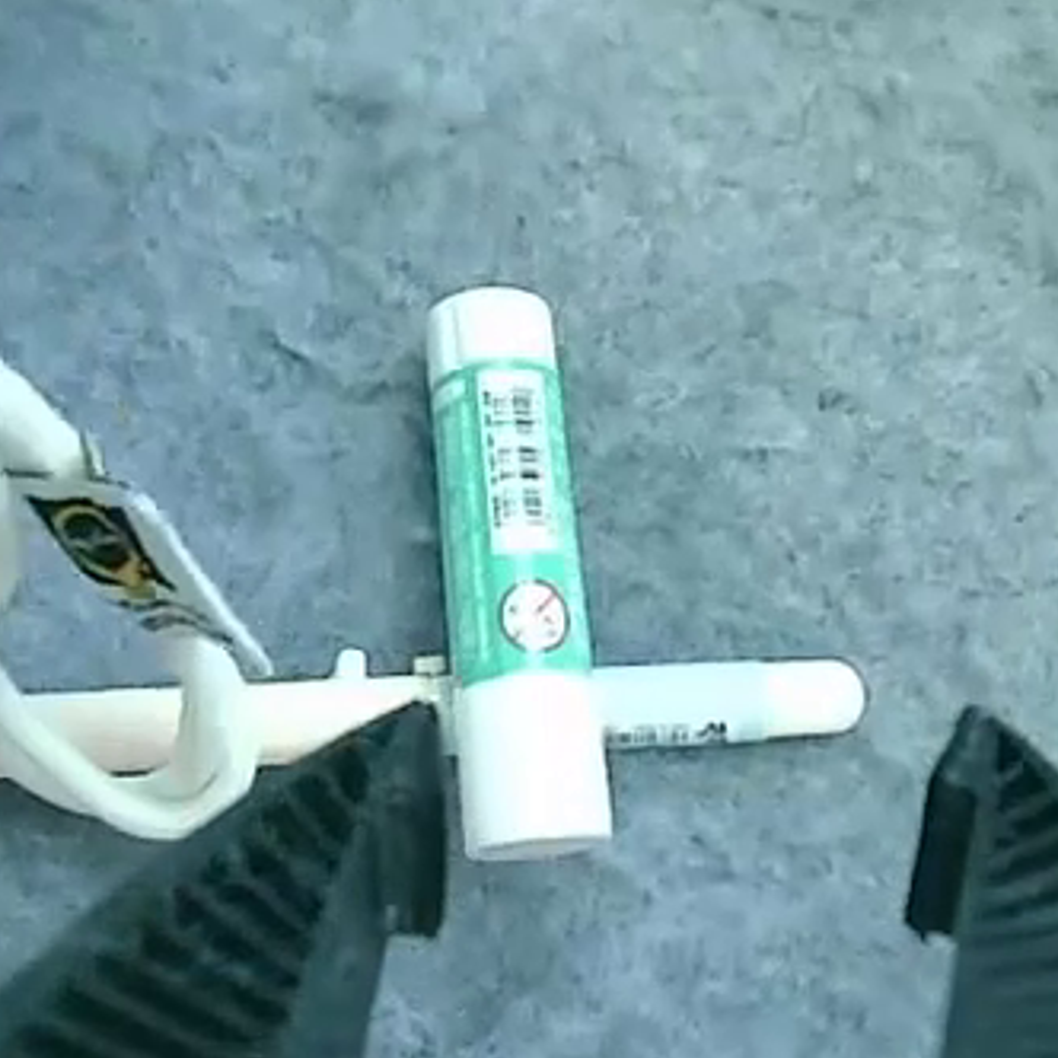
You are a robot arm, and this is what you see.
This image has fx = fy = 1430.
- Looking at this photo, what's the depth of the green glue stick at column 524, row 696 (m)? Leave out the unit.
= 0.193
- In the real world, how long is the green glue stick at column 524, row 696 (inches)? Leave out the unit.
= 3.2
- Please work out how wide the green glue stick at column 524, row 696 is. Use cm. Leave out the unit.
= 1.9
